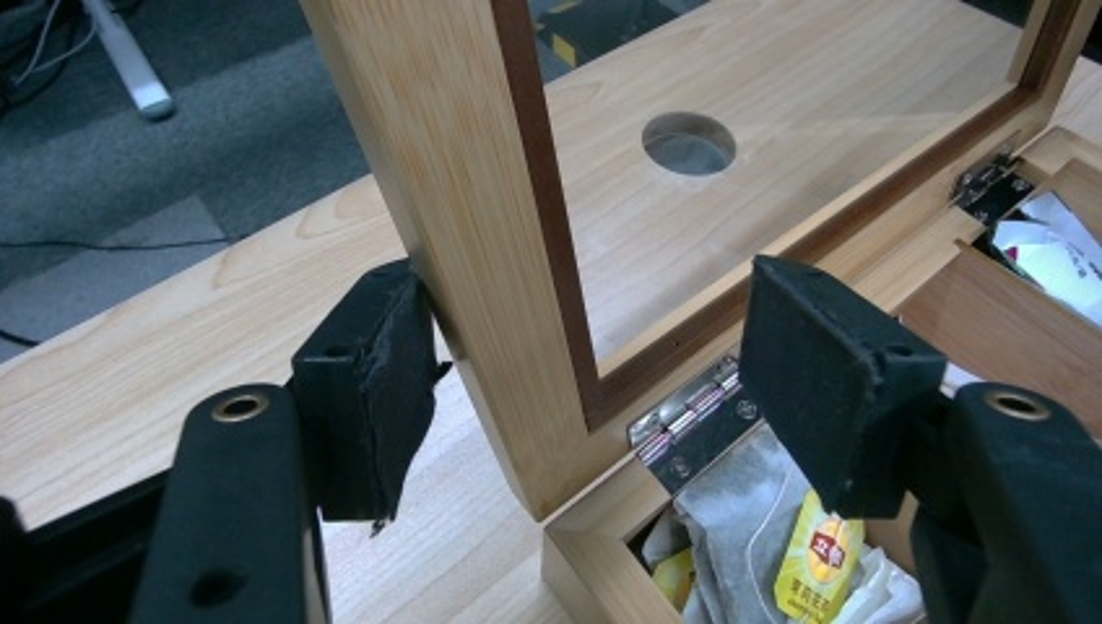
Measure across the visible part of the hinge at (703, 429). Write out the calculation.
Actual span ≈ 1.8 cm
Edges: (677, 394), (720, 452)
Span in the image = sqrt((720 - 677)^2 + (452 - 394)^2) = 72 px
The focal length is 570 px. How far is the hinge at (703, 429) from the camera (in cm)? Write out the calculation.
Distance = focal length * actual span / span in the image = 570 * 1.8 / 72 = 14.2 cm
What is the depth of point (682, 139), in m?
0.304
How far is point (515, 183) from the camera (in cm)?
7.6
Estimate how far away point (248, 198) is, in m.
1.136
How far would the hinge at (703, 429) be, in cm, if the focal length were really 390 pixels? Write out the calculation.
Distance = focal length * actual span / span in the image = 390 * 1.8 / 72 = 9.8 cm
